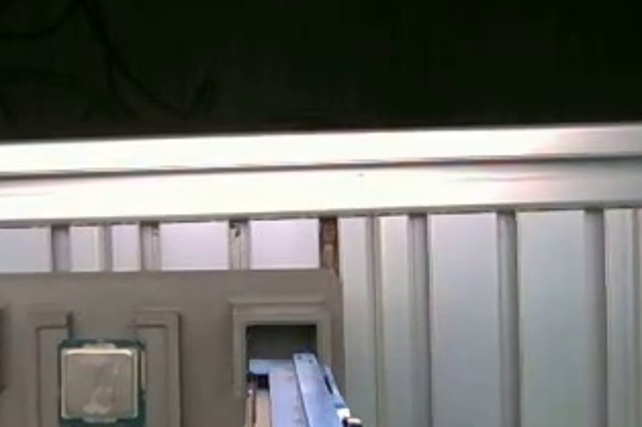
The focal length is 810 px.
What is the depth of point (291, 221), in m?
0.362
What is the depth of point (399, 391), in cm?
36.4
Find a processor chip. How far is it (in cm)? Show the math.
Location: (99, 368)
Edges: (101, 342), (101, 425)
Size in the image = 425 - 342 = 83 px
Real size ≈ 3.6 cm
Depth = focal length · real size / size in the image = 810 · 3.6 / 83 = 35.1 cm
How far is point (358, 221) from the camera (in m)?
0.363
